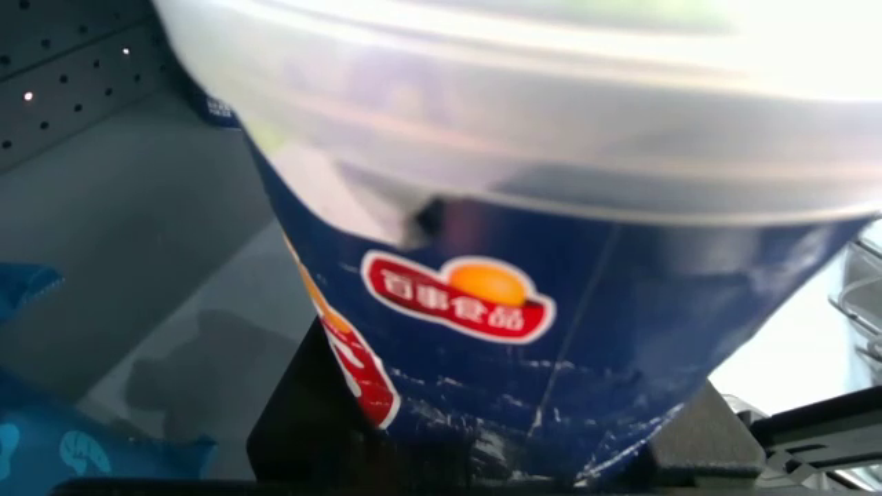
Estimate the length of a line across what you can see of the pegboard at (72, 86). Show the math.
Real size ≈ 4.8 cm
Edges: (57, 57), (91, 121)
Size in the image = √((91 − 57)² + (121 − 57)²) = 72 px
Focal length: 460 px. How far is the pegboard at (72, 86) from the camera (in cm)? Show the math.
Depth = focal length × real size / size in the image = 460 × 4.8 / 72 = 30.7 cm
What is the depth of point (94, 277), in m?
0.276
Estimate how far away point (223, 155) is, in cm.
35.3
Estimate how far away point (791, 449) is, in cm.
27.9
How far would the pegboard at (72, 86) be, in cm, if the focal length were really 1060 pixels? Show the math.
Depth = focal length × real size / size in the image = 1060 × 4.8 / 72 = 70.7 cm
